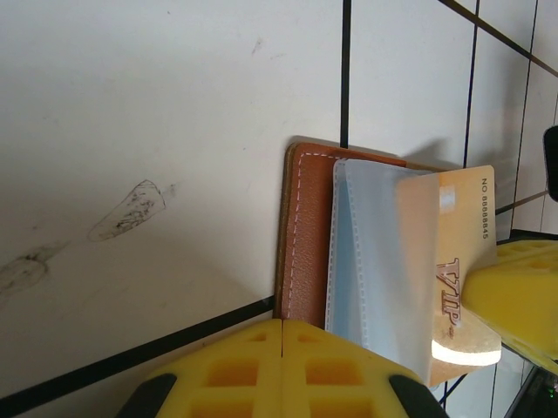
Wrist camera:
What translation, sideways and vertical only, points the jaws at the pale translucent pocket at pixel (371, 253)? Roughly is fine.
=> Right 3 centimetres, up 2 centimetres.
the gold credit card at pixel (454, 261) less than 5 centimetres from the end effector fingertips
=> No.
